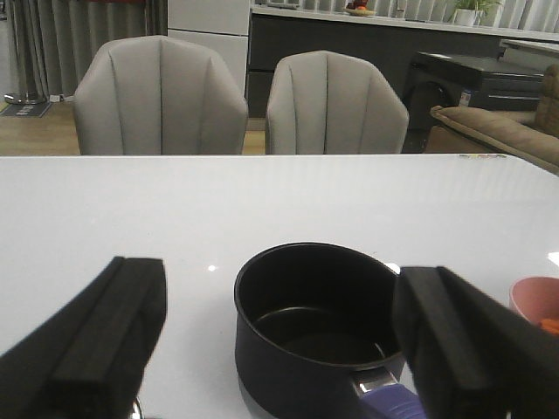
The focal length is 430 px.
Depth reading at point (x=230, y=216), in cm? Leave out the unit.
67.1
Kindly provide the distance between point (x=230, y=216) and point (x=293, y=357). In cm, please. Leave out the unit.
37.0
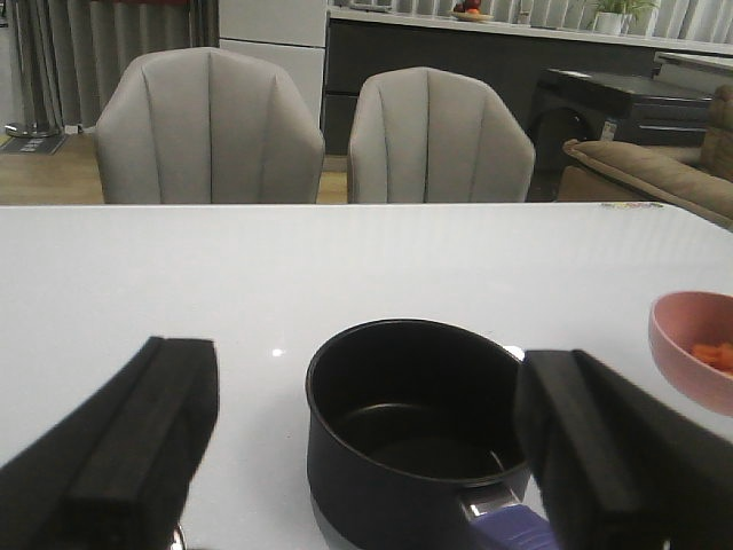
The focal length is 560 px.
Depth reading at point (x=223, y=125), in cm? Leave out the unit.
123.0
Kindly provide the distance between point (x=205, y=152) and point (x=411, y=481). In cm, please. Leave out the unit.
105.1
